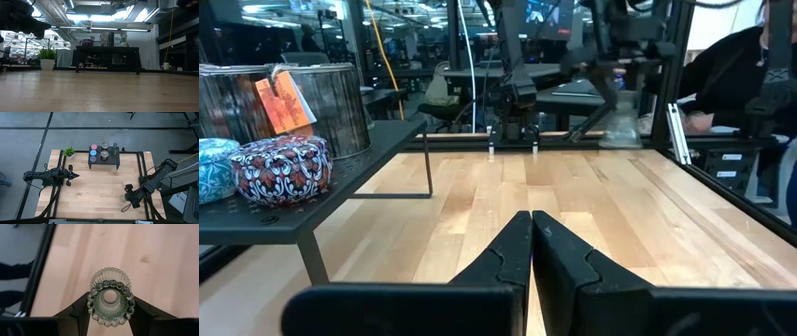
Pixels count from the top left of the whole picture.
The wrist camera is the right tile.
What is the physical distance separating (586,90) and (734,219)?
801mm

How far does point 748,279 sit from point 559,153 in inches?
18.18

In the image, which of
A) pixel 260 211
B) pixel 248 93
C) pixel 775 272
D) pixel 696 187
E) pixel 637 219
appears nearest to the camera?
pixel 260 211

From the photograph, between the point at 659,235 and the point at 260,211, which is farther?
the point at 659,235

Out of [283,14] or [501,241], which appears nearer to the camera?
[501,241]

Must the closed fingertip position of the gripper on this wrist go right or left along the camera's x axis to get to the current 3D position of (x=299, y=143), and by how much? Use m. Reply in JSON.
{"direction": "left", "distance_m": 0.169}

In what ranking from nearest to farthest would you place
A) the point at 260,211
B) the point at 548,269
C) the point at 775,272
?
the point at 548,269 → the point at 260,211 → the point at 775,272

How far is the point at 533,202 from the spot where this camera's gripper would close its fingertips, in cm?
40.7

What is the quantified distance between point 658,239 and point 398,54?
2642mm

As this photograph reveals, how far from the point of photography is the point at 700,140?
68.9 cm

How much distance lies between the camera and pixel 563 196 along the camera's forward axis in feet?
1.749

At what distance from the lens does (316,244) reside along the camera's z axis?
0.701 ft

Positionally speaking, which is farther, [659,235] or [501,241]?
[659,235]

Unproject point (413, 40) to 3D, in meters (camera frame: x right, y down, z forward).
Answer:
(-0.730, -1.105, 2.549)

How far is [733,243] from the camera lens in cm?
39.8

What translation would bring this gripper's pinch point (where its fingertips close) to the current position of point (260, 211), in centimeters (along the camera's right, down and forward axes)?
(-18.4, 1.0, 10.7)

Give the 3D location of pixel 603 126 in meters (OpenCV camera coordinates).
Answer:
(0.262, -0.114, 0.771)

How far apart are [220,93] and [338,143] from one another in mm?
99

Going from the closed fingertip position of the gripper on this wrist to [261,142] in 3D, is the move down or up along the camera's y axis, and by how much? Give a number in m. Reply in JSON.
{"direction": "up", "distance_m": 0.043}

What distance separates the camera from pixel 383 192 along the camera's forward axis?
55.6 centimetres

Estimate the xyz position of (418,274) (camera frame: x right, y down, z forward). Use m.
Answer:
(-0.097, 0.123, 0.356)

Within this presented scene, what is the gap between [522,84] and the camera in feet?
2.232

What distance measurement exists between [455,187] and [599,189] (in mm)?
269

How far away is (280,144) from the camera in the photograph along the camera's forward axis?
0.238m

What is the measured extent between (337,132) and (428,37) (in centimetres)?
252.8

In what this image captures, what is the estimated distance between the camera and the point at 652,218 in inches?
18.22

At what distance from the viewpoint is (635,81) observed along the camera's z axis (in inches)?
20.82
